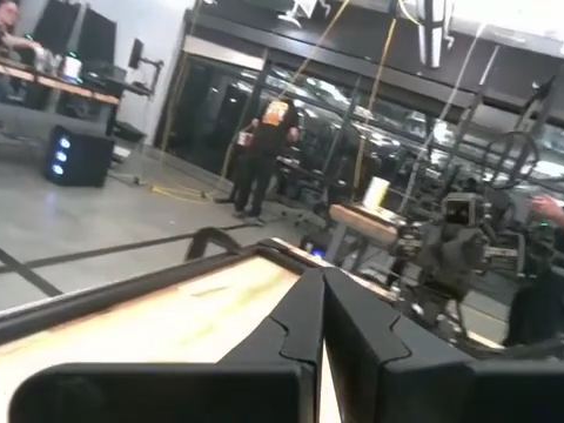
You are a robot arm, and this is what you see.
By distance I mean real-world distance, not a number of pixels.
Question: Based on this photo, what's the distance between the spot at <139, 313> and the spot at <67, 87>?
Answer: around 3.49 m

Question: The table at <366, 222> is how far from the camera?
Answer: around 2.00 m

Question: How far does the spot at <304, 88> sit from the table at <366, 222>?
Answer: around 3.59 m

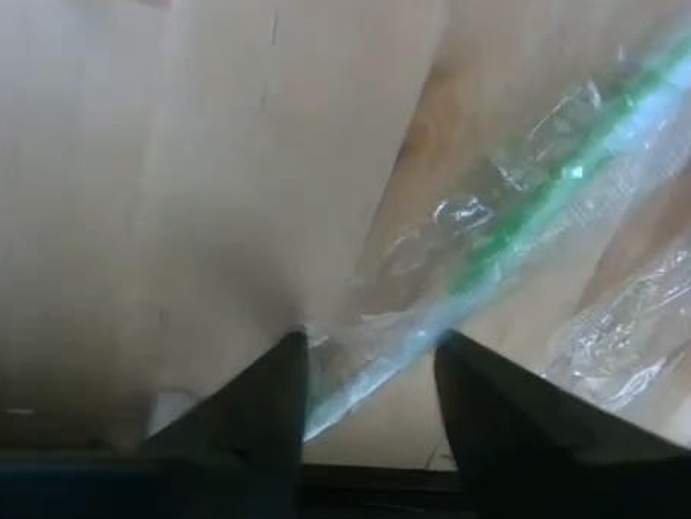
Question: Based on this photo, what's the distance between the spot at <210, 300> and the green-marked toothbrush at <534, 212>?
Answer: around 0.07 m

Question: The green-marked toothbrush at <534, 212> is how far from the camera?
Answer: around 0.11 m

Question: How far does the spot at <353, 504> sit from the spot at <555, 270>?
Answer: around 0.08 m

